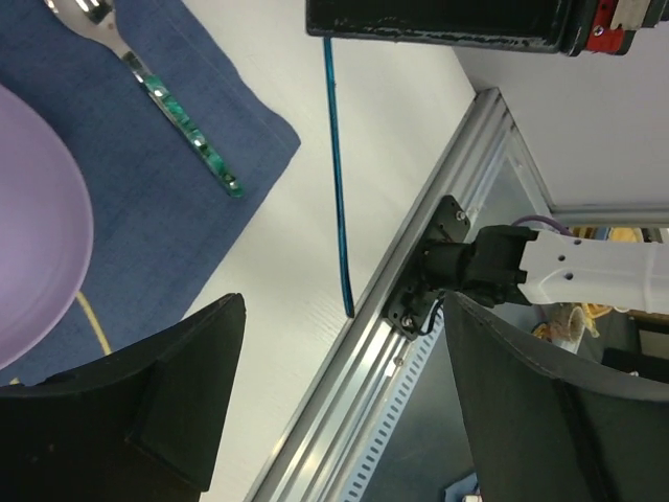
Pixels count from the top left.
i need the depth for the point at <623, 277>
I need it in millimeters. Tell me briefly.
About 349 millimeters from the camera.
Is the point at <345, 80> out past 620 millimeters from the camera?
No
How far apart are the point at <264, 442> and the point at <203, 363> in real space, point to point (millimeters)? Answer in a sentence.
I get 341 millimeters.
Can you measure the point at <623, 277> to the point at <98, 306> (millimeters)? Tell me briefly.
~427 millimeters
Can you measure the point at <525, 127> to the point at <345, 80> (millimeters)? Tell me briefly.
Looks like 383 millimeters.
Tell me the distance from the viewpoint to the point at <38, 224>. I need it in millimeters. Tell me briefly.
Somewhere near 271 millimeters.
